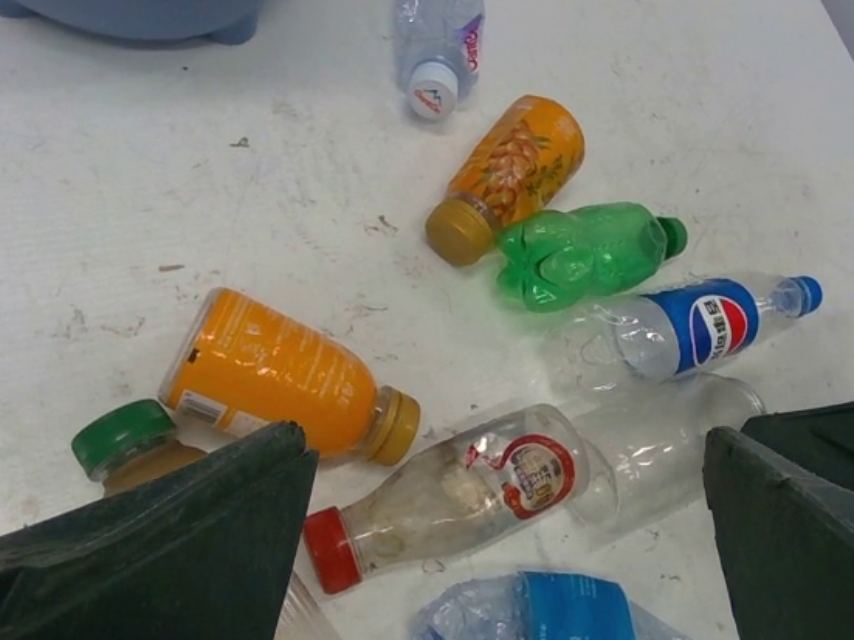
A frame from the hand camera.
<question>If x were measured rightward from the left edge, which of the blue-capped bottle seen at (664, 333) and the image centre would have the higher x, the object or the centre? Return JSON.</question>
<answer>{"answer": "the object"}</answer>
<question>Which side of centre would the blue-capped bottle seen at (664, 333) appear on in a copy of this photo wrongly mirrored left-to-right once, right or left? Return JSON.</question>
<answer>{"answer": "left"}</answer>
<question>If I want a cropped picture showing the green bottle seen at (586, 251) without the orange bottle seen at (262, 369), should I cut from the right or left side? Return JSON.</question>
<answer>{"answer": "left"}</answer>
<question>Reading the image from its top edge downward, does the orange bottle seen at (262, 369) come after the green bottle seen at (586, 251)? Return JSON.</question>
<answer>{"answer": "yes"}</answer>
